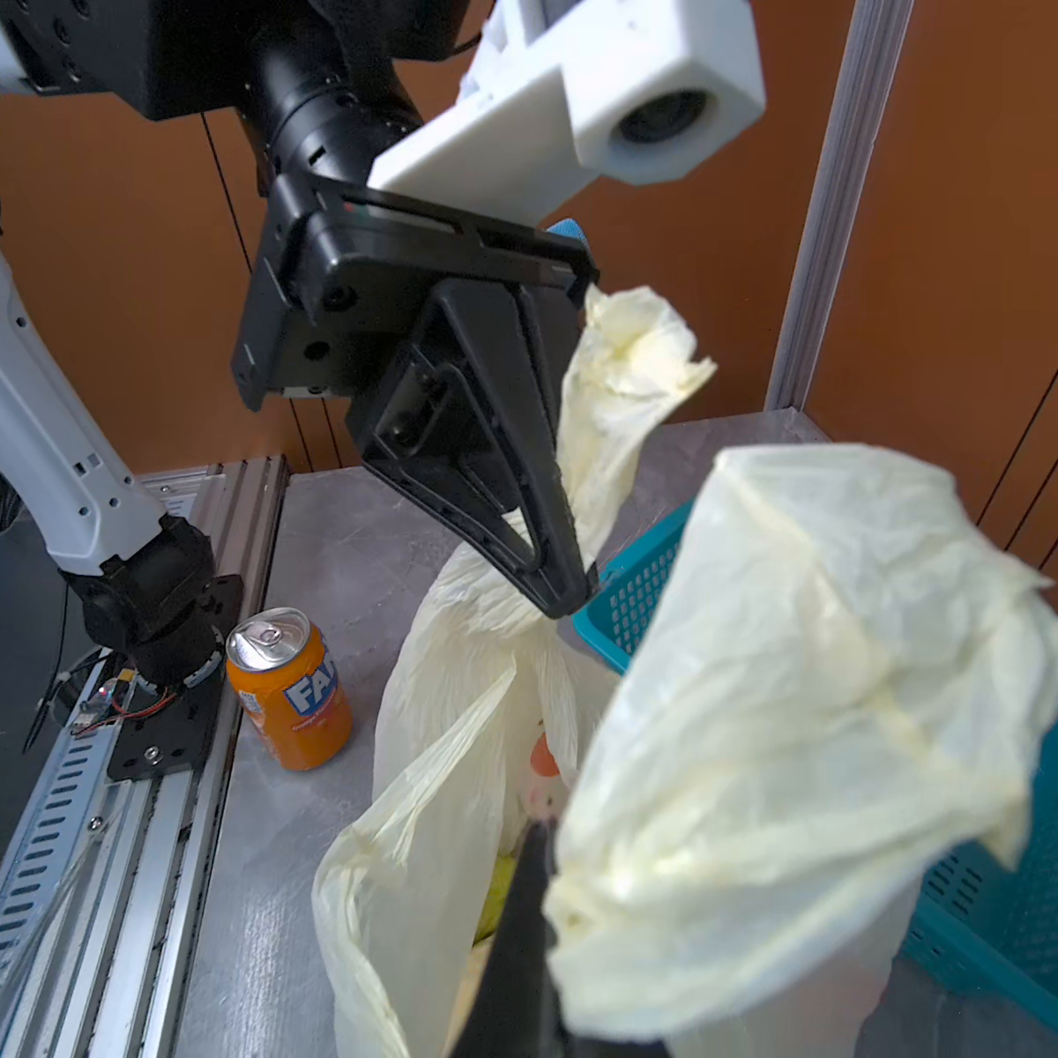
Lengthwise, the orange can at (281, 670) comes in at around 12 cm.
